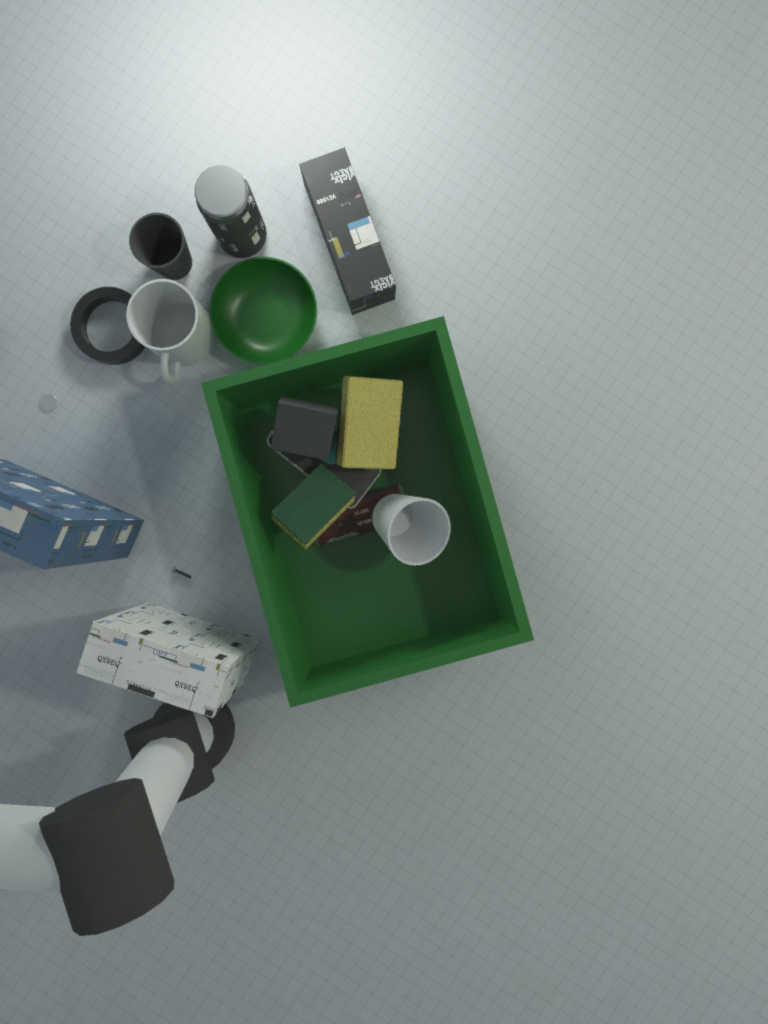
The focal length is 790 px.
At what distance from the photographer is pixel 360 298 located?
1.041 meters

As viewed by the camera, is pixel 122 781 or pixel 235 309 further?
pixel 235 309

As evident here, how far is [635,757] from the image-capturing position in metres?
1.101

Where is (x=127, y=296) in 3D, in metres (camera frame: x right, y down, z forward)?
(-0.353, -0.297, 1.084)

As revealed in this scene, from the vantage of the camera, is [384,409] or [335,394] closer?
[384,409]

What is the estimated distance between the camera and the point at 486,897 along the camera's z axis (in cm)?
109.8

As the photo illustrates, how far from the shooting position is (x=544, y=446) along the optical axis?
3.628ft

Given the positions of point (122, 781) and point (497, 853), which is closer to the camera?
point (122, 781)

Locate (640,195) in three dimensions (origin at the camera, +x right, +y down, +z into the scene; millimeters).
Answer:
(361, -446, 1110)

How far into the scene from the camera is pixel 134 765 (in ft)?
2.692

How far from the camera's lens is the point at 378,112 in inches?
43.76

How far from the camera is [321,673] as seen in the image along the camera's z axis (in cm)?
102.6

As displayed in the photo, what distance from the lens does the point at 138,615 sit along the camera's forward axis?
39.39 inches

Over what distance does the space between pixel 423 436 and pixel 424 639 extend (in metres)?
0.281

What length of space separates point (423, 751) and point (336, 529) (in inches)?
13.26

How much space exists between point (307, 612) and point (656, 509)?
0.510 m

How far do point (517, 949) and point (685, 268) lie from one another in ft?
3.221
